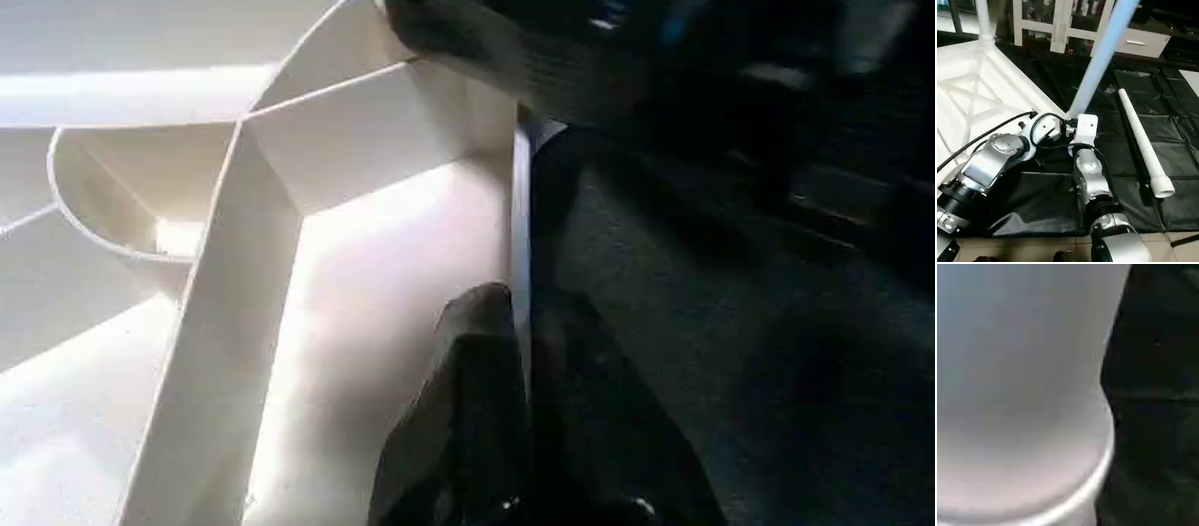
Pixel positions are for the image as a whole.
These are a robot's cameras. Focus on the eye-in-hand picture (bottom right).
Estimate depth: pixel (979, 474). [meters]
0.063 meters
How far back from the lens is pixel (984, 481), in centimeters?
6.4 centimeters
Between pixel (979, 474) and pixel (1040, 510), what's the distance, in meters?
0.011 meters
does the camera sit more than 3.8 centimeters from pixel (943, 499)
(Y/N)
Y
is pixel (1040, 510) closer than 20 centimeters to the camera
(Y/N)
Y
